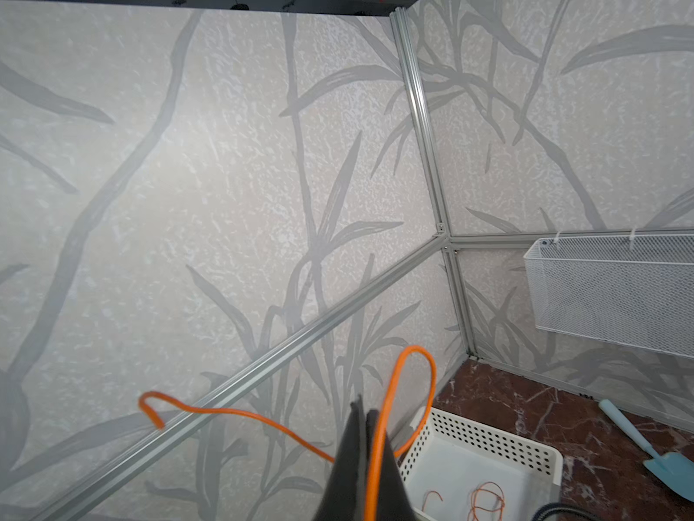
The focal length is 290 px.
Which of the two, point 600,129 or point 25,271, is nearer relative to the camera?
point 25,271

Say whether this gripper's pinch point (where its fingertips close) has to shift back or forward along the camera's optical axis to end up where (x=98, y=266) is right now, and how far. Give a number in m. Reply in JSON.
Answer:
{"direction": "forward", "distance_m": 0.338}

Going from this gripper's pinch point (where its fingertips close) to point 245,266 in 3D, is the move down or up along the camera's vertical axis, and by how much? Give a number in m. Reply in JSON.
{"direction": "up", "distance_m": 0.039}

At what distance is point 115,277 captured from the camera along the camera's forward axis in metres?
0.45

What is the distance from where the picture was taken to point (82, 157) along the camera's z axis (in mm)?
417

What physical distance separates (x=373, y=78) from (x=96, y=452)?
2.719 ft

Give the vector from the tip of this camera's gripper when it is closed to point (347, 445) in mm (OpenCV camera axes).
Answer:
(-7, -4, -18)

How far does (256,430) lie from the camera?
22.63 inches

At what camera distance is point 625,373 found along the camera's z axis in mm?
650

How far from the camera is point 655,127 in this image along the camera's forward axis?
0.47m

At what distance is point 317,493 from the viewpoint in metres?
0.66

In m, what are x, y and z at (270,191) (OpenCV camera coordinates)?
(-0.144, -0.125, 0.573)

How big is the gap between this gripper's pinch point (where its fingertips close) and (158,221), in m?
0.49

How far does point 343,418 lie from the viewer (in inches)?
27.43

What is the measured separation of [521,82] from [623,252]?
0.39 m

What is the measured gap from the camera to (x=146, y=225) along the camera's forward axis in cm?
46.2

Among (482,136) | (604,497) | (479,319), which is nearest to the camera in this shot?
(604,497)

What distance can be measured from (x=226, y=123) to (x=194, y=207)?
14.7 centimetres

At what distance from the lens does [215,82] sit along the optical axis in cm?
50.4

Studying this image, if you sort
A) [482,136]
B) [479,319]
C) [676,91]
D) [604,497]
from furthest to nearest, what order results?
[479,319] > [482,136] > [604,497] > [676,91]

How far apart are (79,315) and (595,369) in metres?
1.05

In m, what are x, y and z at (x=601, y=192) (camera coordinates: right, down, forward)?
(0.522, -0.129, 0.559)

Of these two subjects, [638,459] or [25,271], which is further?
[638,459]

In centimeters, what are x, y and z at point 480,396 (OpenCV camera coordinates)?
(37.1, 35.0, 77.9)

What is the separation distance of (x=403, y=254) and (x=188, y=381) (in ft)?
1.80

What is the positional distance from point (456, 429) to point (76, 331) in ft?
2.37

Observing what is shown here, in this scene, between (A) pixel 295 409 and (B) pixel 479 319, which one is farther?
(B) pixel 479 319
